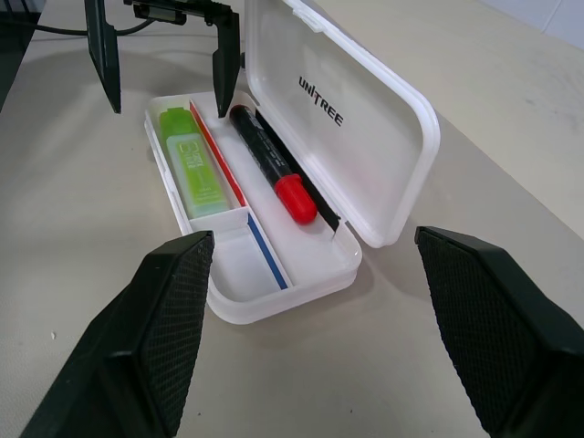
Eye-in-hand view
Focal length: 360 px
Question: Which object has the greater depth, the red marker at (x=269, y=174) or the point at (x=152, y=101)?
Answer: The point at (x=152, y=101).

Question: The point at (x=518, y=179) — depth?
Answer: 30.2 centimeters.

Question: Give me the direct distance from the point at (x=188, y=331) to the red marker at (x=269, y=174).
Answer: 17.3 centimeters.

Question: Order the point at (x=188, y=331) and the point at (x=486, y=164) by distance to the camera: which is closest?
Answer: The point at (x=188, y=331).

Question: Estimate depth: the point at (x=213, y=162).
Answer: 25.4 centimeters.

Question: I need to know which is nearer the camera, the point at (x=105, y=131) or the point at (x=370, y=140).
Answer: The point at (x=370, y=140).

